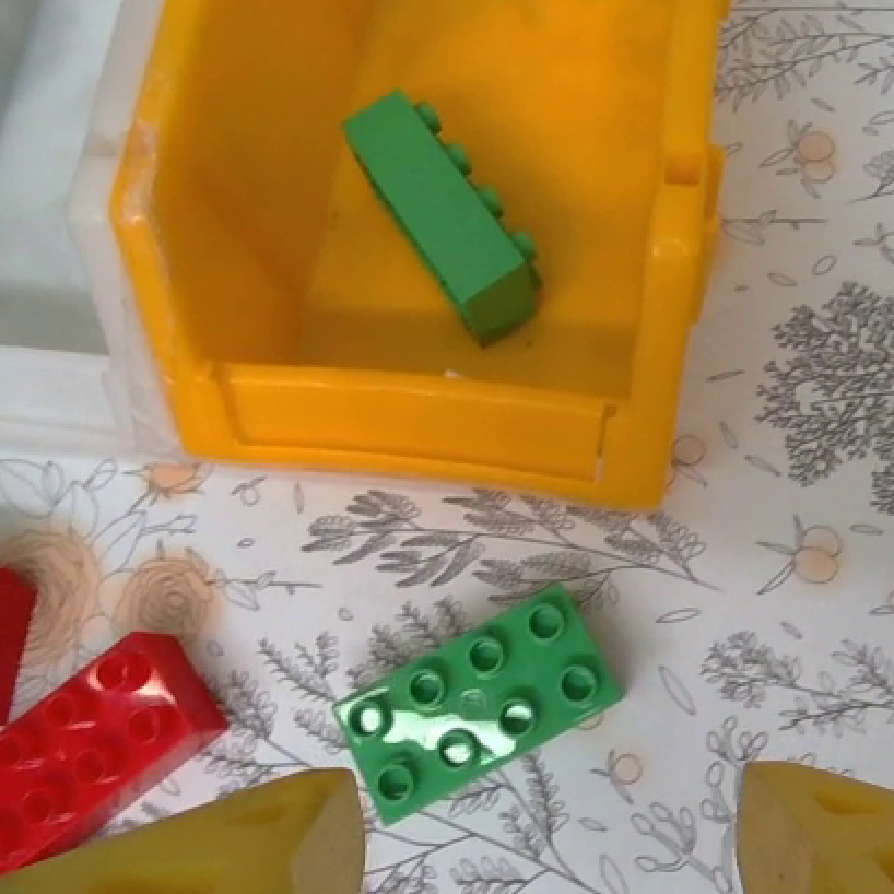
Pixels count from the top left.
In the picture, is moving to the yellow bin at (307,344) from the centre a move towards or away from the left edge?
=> towards
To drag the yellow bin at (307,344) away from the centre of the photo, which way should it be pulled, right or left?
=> left
